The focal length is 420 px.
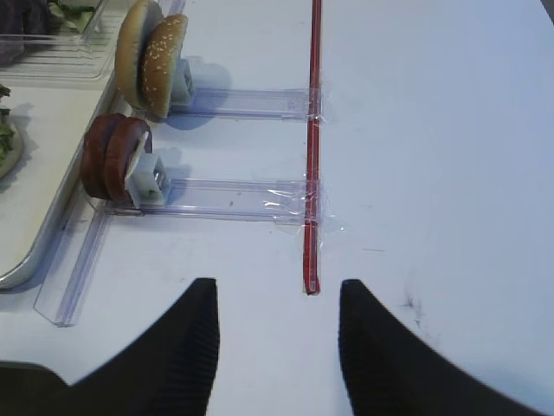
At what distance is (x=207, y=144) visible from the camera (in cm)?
38.2

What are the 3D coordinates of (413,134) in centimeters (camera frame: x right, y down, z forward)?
(12.2, -5.5, 38.5)

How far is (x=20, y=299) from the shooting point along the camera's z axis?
0.299 meters

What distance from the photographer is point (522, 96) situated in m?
0.413

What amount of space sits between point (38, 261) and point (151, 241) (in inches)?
3.07

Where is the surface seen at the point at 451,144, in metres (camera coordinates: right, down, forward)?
(0.153, -0.045, 0.378)

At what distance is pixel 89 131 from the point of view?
0.306 meters

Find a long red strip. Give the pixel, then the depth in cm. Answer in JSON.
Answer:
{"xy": [312, 147], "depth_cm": 37.8}

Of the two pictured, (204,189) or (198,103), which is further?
(198,103)

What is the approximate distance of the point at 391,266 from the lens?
1.016ft

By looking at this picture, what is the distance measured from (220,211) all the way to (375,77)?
0.218 meters

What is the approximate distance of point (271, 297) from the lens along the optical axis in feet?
0.975

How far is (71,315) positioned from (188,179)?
13.3 cm

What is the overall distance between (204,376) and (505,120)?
0.386m

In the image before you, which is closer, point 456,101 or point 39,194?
point 39,194

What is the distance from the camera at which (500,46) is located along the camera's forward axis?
459mm

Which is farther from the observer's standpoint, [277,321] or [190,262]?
[190,262]

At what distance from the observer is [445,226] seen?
329mm
